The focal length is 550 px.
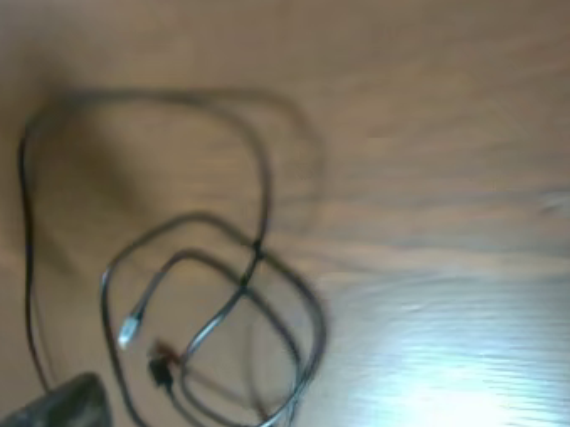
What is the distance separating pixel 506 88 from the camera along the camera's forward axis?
11.33 inches

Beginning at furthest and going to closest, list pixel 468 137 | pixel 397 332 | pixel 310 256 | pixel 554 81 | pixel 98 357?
pixel 98 357, pixel 310 256, pixel 397 332, pixel 468 137, pixel 554 81

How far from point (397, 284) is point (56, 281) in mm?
307

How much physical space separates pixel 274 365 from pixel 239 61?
0.691 ft

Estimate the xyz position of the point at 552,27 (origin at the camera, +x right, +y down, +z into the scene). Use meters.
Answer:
(0.140, -0.097, 0.273)

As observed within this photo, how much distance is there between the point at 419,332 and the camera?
0.329 meters

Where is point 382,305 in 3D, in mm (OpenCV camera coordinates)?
(62, 58, 340)

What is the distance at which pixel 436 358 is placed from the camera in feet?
1.071

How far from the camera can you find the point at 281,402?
388 millimetres

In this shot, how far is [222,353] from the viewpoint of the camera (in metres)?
0.409

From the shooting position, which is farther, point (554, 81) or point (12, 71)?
point (12, 71)

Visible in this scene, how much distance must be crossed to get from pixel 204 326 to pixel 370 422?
141 millimetres

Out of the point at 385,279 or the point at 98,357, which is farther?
the point at 98,357

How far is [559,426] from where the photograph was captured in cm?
29.4

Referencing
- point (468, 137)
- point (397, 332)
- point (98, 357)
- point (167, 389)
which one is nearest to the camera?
point (468, 137)

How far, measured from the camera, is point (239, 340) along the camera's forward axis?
0.399 meters

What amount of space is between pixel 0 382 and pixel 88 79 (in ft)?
1.018

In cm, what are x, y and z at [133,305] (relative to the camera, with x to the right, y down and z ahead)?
(-11.8, 7.3, 44.8)

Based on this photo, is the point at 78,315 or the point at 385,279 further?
the point at 78,315

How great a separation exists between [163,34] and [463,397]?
31.7 cm

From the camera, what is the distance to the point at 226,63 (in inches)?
14.80

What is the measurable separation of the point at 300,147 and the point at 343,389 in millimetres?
163

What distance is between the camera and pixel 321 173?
1.149 ft
